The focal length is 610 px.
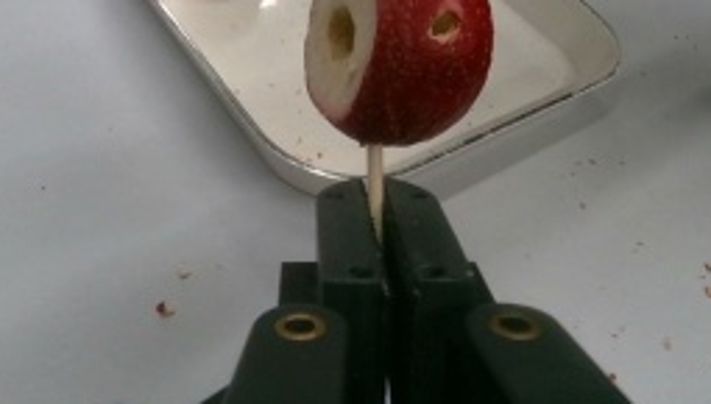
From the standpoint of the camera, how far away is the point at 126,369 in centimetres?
13.3

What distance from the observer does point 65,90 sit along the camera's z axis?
0.176 meters

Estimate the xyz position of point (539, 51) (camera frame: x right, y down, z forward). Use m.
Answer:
(0.071, -0.059, 0.241)

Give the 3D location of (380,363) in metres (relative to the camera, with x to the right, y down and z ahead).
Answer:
(0.003, 0.021, 0.078)

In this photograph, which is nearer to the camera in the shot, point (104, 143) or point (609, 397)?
point (609, 397)

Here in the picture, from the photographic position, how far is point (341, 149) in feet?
0.606

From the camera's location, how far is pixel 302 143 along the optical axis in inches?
7.19

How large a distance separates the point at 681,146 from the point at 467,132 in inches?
3.42

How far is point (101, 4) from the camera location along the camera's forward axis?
202 mm

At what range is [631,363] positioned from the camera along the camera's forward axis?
0.551 ft

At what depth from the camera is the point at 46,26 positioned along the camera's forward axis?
7.49 inches

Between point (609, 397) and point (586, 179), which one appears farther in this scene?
point (586, 179)

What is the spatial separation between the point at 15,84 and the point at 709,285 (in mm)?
219

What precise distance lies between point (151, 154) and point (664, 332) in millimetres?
154

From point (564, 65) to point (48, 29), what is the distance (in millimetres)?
187

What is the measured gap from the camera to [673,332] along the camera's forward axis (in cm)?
17.8

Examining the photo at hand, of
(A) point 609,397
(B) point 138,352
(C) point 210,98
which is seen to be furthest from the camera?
(C) point 210,98

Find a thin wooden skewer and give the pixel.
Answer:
(375, 188)
